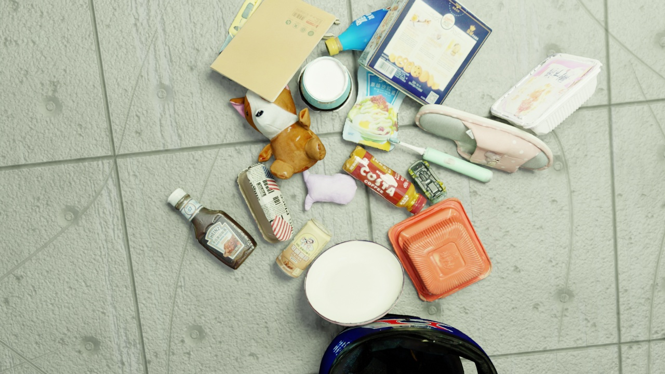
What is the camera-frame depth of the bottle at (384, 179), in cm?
93.9
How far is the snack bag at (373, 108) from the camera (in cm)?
93.4
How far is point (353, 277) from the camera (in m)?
0.897
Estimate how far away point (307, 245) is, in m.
0.922
